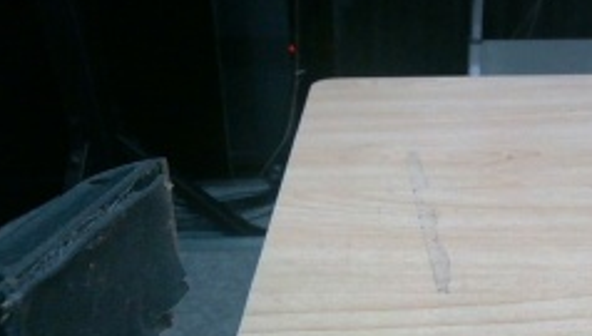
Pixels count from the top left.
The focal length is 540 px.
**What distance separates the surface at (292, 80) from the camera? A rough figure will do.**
about 141 centimeters

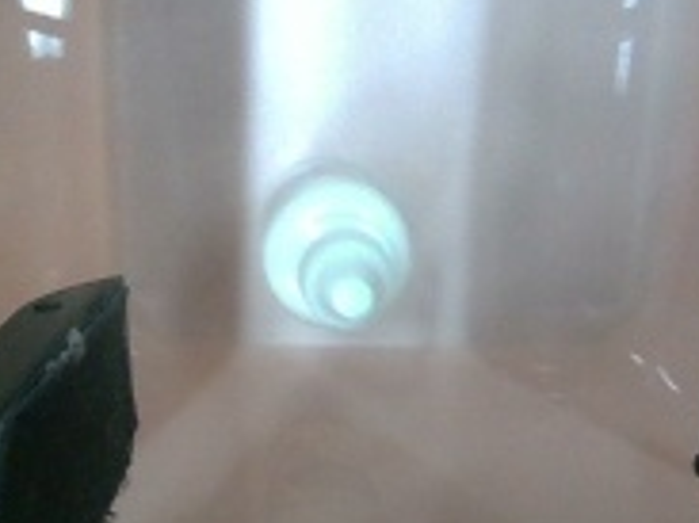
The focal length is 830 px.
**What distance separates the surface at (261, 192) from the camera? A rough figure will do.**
about 21 centimeters

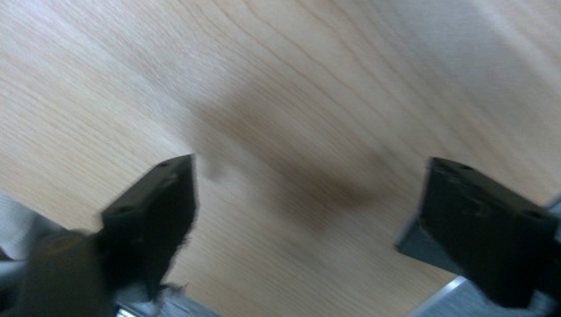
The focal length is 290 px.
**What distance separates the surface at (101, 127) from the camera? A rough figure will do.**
about 11 centimeters

